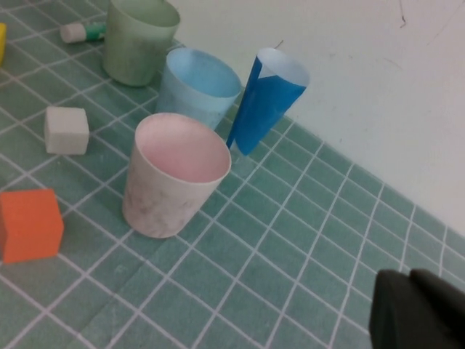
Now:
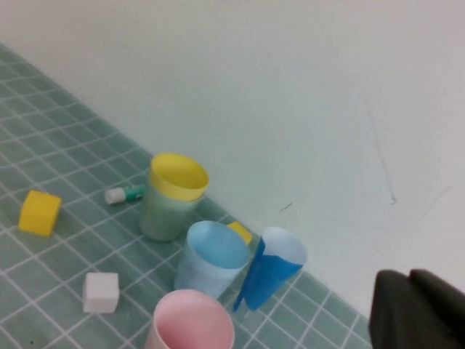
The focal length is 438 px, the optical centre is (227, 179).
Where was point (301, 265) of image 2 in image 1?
[303, 88]
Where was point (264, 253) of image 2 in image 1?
[260, 76]
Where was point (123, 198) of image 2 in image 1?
[84, 36]
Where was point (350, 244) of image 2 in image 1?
[349, 84]
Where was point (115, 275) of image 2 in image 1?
[82, 110]
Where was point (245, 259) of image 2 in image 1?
[237, 89]
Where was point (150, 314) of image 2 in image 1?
[128, 156]
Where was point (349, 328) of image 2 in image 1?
[344, 175]
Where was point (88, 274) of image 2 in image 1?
[48, 108]
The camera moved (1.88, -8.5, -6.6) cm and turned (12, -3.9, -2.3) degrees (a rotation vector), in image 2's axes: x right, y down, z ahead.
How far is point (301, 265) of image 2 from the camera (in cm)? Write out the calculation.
In image 1: (303, 88)
Lens distortion: small
Without the rotation = (303, 88) rotated by (-12, 3.9, 2.3) degrees = (334, 184)
Parallax in y = 184 - 265 = -81 px
Pixels from centre = 184 - 179 = 5 px
Depth = (focal length * move down - pixels from centre * move ahead) / parallax = (438 * (-8.5) - 5 * (-6.6)) / (-81) = (-3723 - (-33)) / (-81) = -3690 / (-81) = 45.6 cm
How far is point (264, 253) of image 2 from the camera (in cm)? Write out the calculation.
In image 1: (260, 76)
Lens distortion: small
Without the rotation = (260, 76) rotated by (-12, 3.9, 2.3) degrees = (291, 171)
Parallax in y = 171 - 253 = -82 px
Pixels from centre = 171 - 179 = -8 px
Depth = (focal length * move down - pixels from centre * move ahead) / parallax = (438 * (-8.5) - (-8) * (-6.6)) / (-82) = (-3723 - 52.8) / (-82) = -3775.8 / (-82) = 46.0 cm
